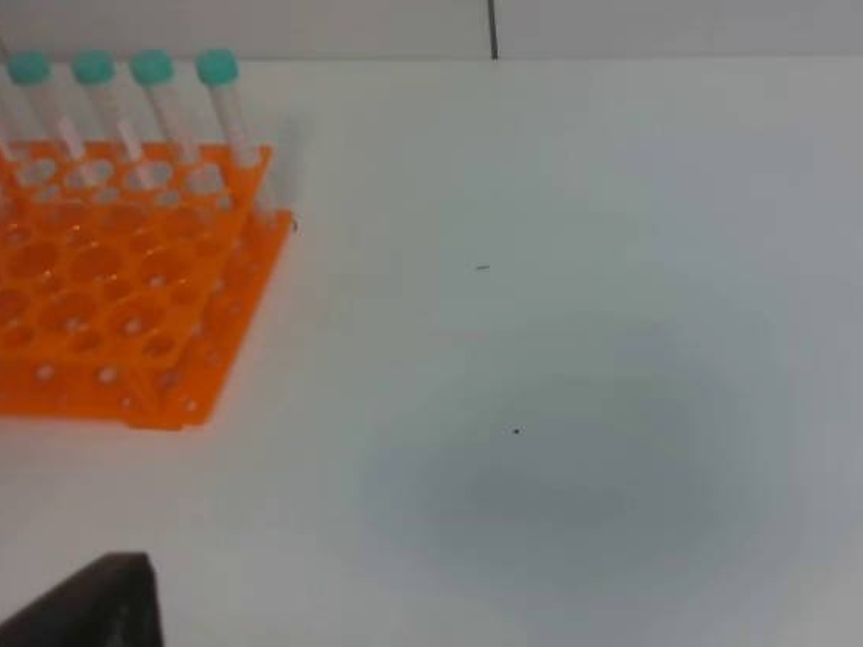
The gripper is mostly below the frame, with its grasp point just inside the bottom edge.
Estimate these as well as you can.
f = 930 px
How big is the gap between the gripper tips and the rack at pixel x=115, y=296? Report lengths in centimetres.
Approximately 41.5cm.

